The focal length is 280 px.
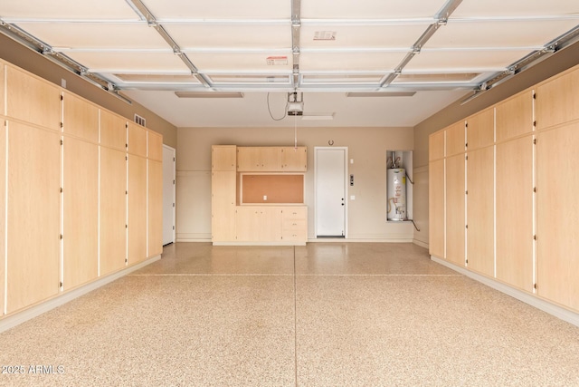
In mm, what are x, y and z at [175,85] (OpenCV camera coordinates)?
(-1656, -1558, 4000)

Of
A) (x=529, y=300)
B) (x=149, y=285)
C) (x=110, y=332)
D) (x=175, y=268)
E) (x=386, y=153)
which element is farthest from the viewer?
(x=386, y=153)

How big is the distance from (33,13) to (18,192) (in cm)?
155

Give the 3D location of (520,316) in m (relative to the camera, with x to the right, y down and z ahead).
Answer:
(2.29, 1.22, 2.74)

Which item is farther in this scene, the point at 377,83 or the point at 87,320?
the point at 377,83

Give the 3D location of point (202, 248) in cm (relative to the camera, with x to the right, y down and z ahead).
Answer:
(-196, 124, 620)

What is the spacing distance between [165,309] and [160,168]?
9.78 feet

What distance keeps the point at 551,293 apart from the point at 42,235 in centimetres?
509

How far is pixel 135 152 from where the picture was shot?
432 cm

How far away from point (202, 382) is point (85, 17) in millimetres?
3071

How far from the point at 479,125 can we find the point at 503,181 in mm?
884

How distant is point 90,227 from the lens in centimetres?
339

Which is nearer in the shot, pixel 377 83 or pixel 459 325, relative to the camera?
pixel 459 325

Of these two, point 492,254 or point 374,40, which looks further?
point 492,254

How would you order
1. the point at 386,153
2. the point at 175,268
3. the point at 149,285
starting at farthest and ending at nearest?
1. the point at 386,153
2. the point at 175,268
3. the point at 149,285

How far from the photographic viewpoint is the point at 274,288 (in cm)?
355

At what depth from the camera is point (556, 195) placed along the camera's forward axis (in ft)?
8.82

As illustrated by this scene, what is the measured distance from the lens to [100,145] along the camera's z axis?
357cm

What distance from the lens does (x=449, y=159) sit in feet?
14.8

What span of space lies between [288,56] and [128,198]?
3.09m

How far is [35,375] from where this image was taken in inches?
73.7

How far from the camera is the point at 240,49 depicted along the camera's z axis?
2.92m

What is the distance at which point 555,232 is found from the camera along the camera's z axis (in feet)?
8.89
